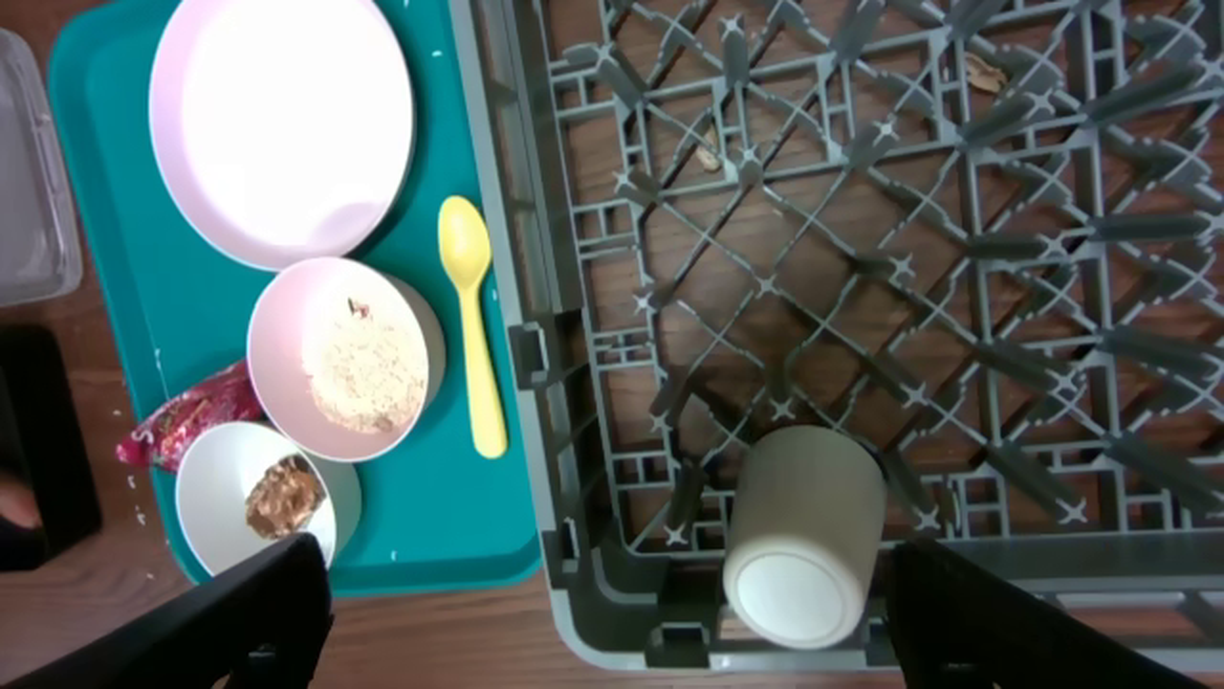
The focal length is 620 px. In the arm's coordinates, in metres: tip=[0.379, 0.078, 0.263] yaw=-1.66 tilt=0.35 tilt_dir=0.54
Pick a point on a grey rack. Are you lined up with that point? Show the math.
Grey rack: pixel (729, 307)
Going straight down, the gripper lands at: (706, 336)
Offset right in the image ~ 0.013 m
Offset up in the image ~ 0.016 m
Image right, in the arm's axes = (cos(yaw), sin(yaw)) = (cos(-1.66), sin(-1.66)) = (-0.089, -0.996)
Image up, in the arm's axes = (-sin(yaw), cos(yaw)) = (0.996, -0.089)
Move = offset right * image right + offset up * image up = 0.013 * (-0.089, -0.996) + 0.016 * (0.996, -0.089) = (0.015, -0.014) m
Goal = tip + move = (0.379, 0.078) + (0.015, -0.014) = (0.394, 0.064) m
Distance to move = sqrt(0.015**2 + (-0.014)**2) = 0.021 m
Lined up (within 0.02 m)? 0.021 >= 0.02, so no
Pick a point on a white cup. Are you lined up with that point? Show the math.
White cup: pixel (809, 494)
Going straight down, the gripper lands at: (706, 336)
Offset right in the image ~ 0.051 m
Offset up in the image ~ -0.057 m
Image right, in the arm's axes = (cos(yaw), sin(yaw)) = (cos(-1.66), sin(-1.66)) = (-0.089, -0.996)
Image up, in the arm's axes = (-sin(yaw), cos(yaw)) = (0.996, -0.089)
Move = offset right * image right + offset up * image up = 0.051 * (-0.089, -0.996) + (-0.057) * (0.996, -0.089) = (-0.061, -0.046) m
Goal = tip + move = (0.379, 0.078) + (-0.061, -0.046) = (0.318, 0.032) m
Distance to move = sqrt((-0.061)**2 + (-0.046)**2) = 0.076 m
Lined up (within 0.02 m)? 0.076 >= 0.02, so no
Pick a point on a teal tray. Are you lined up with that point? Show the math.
Teal tray: pixel (444, 538)
Going straight down, the gripper lands at: (706, 336)
Offset right in the image ~ -0.169 m
Offset up in the image ~ -0.144 m
Image right, in the arm's axes = (cos(yaw), sin(yaw)) = (cos(-1.66), sin(-1.66)) = (-0.089, -0.996)
Image up, in the arm's axes = (-sin(yaw), cos(yaw)) = (0.996, -0.089)
Move = offset right * image right + offset up * image up = -0.169 * (-0.089, -0.996) + (-0.144) * (0.996, -0.089) = (-0.128, 0.181) m
Goal = tip + move = (0.379, 0.078) + (-0.128, 0.181) = (0.251, 0.259) m
Distance to move = sqrt((-0.128)**2 + 0.181**2) = 0.222 m
Lined up (within 0.02 m)? 0.222 >= 0.02, so no
